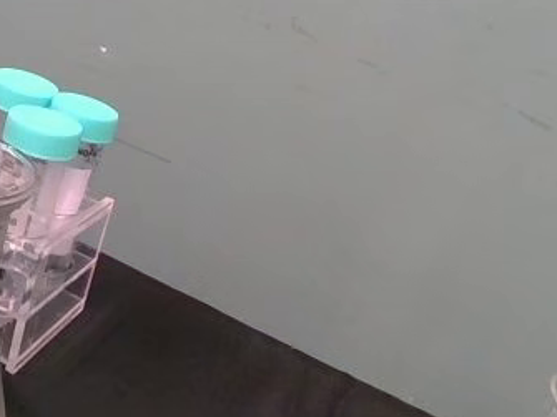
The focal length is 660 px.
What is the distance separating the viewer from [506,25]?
1.992 feet

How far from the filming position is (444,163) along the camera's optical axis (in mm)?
654

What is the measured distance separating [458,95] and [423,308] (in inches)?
8.68

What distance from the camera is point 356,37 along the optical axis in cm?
63.2

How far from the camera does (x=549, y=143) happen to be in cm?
63.2

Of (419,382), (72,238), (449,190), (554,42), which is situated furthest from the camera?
(419,382)

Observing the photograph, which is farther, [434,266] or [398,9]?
[434,266]

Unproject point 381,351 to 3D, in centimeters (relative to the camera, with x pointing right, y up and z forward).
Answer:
(10.9, -15.5, 72.9)

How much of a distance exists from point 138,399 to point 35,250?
10.0 cm

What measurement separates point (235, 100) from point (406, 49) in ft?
0.56

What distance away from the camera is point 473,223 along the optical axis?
2.191 ft

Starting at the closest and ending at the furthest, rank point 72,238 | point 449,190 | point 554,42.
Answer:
point 72,238
point 554,42
point 449,190

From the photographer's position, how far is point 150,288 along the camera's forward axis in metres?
0.41

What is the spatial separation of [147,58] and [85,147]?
1.285 ft

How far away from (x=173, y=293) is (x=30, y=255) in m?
0.14

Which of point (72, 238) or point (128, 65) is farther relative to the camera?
point (128, 65)

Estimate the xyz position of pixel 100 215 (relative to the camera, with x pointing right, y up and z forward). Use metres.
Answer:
(-0.094, -0.003, 0.338)

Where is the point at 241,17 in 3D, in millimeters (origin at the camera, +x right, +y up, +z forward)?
(-37, 188, 646)

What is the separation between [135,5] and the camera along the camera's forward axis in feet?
2.17

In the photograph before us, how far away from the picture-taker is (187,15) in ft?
2.15

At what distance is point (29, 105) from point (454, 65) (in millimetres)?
431

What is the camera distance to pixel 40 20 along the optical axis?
2.254ft

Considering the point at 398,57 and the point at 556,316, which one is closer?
the point at 398,57
